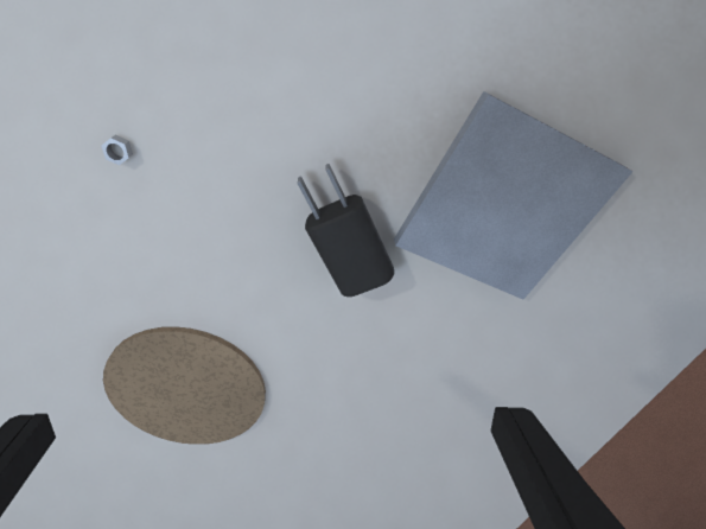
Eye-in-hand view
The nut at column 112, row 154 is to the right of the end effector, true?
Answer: no
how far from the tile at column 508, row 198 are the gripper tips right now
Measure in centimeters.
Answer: approx. 15.1 cm
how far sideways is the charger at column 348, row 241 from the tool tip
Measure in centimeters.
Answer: right 2.0 cm
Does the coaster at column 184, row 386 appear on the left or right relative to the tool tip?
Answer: left
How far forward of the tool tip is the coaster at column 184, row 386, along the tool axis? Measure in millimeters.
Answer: approx. 144 mm
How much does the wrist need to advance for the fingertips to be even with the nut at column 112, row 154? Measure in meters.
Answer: approx. 0.128 m
